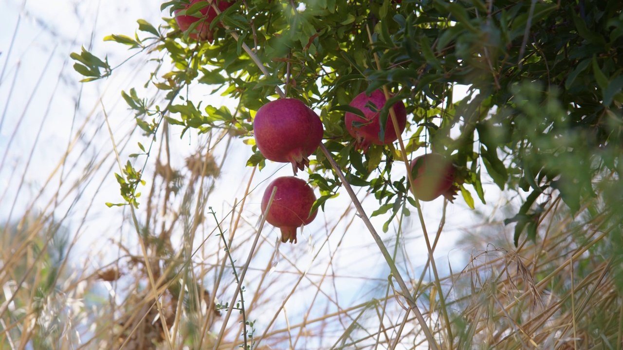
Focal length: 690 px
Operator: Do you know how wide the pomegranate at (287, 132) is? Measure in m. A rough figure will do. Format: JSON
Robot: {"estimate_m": 0.07}
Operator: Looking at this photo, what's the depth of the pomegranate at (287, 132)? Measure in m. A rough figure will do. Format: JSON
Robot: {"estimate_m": 0.73}
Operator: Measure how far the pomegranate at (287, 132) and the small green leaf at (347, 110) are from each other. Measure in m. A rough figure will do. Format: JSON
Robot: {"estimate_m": 0.07}
